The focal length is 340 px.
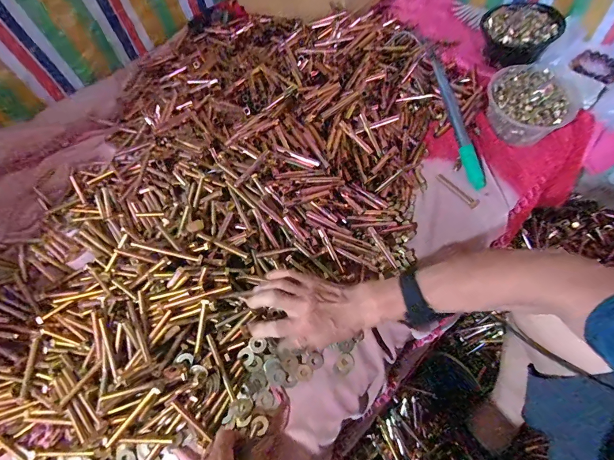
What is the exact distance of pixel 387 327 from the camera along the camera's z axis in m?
0.506

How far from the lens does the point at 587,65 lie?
2.495ft

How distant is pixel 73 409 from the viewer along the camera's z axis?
0.462 metres

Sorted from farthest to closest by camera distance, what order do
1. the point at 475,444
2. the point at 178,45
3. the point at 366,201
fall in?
the point at 178,45 → the point at 475,444 → the point at 366,201

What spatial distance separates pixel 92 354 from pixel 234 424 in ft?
0.749

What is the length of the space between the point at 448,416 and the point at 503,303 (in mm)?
488

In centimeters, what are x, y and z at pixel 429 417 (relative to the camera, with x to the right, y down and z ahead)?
(27.7, 42.2, 73.2)

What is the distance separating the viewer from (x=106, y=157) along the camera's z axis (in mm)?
802

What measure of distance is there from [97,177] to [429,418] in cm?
88.6

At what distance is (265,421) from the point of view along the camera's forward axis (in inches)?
18.09

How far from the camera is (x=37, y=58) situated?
85.7cm

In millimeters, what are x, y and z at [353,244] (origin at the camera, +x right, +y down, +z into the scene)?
(81, 26, 573)

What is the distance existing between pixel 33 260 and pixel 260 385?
491 millimetres

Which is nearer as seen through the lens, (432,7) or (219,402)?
(219,402)

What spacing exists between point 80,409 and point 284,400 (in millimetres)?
274

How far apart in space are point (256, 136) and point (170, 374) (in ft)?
1.403

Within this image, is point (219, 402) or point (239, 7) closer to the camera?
point (219, 402)

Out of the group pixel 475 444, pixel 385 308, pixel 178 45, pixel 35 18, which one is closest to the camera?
pixel 385 308

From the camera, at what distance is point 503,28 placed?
717 millimetres

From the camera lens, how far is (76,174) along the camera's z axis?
0.752 metres

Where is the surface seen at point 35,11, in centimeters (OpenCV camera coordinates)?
(-61.2, -49.2, 82.3)

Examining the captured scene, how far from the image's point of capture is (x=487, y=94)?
25.76 inches

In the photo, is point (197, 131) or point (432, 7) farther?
point (432, 7)
